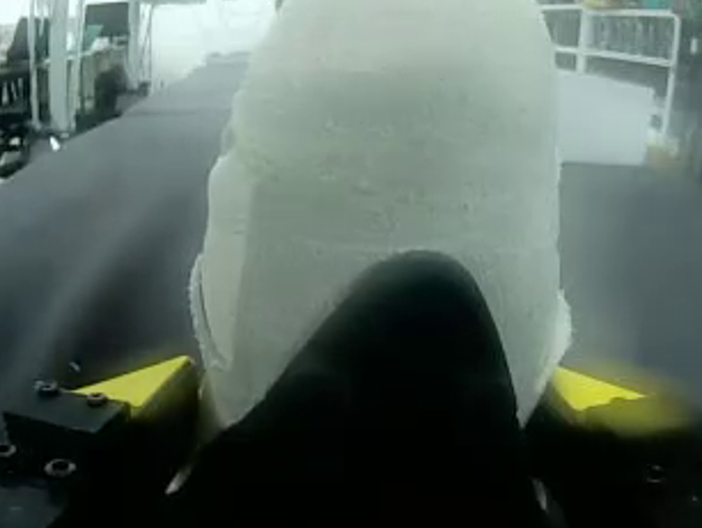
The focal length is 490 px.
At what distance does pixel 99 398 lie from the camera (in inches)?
3.08

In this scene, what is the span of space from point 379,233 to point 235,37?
4.158 meters

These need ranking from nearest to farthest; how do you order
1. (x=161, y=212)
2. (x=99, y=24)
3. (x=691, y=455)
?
(x=691, y=455) → (x=161, y=212) → (x=99, y=24)

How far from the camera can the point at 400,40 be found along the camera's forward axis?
6.4 cm

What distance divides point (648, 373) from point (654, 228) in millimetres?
199

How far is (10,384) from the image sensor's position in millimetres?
129

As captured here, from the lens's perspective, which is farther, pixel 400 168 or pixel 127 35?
pixel 127 35

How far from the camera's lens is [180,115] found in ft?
1.967

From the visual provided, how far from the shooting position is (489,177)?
70mm

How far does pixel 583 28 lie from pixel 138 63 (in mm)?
3832

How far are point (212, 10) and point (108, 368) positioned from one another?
13.240 ft

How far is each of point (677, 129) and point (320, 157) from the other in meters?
3.717

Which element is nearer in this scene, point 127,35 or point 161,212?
point 161,212

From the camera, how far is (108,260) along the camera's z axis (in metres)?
0.216

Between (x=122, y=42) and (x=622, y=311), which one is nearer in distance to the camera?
(x=622, y=311)

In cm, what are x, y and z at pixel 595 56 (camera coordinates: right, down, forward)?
(210.6, -172.2, 349.3)

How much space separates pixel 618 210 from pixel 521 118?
330mm

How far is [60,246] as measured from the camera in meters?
0.223

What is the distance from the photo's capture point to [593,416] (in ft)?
0.259

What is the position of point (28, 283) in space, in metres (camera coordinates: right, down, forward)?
(-0.146, 0.014, 0.186)

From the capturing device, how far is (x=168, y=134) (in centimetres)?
49.2

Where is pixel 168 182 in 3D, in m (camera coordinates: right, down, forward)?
(-0.134, -0.057, 0.334)

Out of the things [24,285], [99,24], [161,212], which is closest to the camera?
[24,285]
